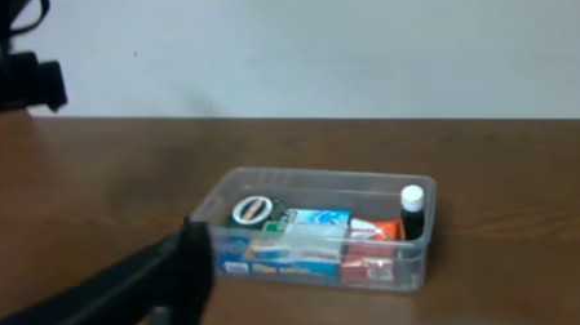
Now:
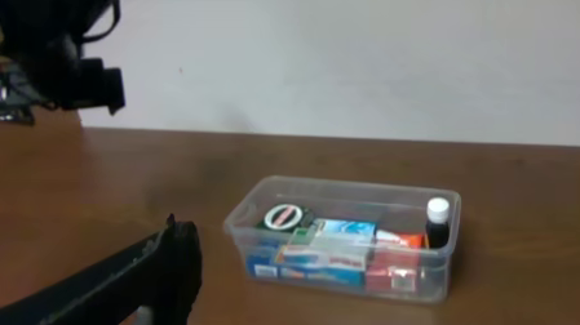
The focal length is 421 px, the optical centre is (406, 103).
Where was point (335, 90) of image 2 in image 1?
[302, 71]
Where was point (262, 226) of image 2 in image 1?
[231, 221]
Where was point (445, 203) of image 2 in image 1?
[419, 191]
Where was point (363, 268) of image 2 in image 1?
[338, 261]
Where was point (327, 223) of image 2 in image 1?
[299, 214]
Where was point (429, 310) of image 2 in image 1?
[407, 298]
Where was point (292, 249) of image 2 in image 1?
[263, 245]
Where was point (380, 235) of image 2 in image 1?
[354, 224]
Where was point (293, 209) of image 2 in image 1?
[263, 201]
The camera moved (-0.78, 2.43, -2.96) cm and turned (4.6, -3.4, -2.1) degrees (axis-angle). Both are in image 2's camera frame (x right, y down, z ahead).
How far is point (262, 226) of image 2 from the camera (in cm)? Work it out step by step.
In image 1: (231, 221)
Lens distortion: small
Without the rotation = (231, 221) rotated by (-4.6, 3.4, 2.1) degrees = (251, 249)
Shift in y = 249 - 226 = 23 px
Pixels from centre = 249 - 103 = 146 px
Depth = (focal length · move down - pixels from centre · move ahead) / shift = (421 · 2.43 - 146 · (-2.96)) / 23 = (1023.03 - (-432.16)) / 23 = 1455.19 / 23 = 63.3 cm
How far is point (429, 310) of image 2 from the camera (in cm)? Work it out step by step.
In image 1: (407, 298)
Lens distortion: small
Without the rotation = (407, 298) rotated by (-4.6, 3.4, 2.1) degrees = (424, 341)
Shift in y = 341 - 310 = 31 px
Pixels from centre = 341 - 103 = 238 px
Depth = (focal length · move down - pixels from centre · move ahead) / shift = (421 · 2.43 - 238 · (-2.96)) / 31 = (1023.03 - (-704.48)) / 31 = 1727.51 / 31 = 55.7 cm
